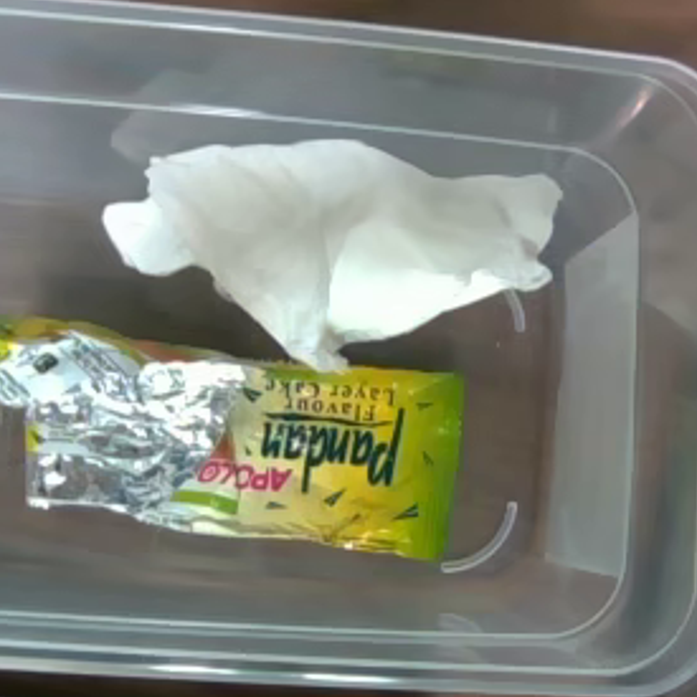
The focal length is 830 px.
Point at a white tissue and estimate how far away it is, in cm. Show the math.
Location: (351, 247)
Endpoints: (104, 213), (528, 290)
Span in the image = sqrt((528 - 104)**2 + (290 - 213)**2) = 431 px
Real span ~ 11.3 cm
Distance = focal length * real span / span in the image = 830 * 11.3 / 431 = 21.8 cm
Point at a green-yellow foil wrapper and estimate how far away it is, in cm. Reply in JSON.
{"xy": [328, 470], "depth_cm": 24.1}
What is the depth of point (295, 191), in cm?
20.3
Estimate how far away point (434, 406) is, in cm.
24.6
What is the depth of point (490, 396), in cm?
26.3
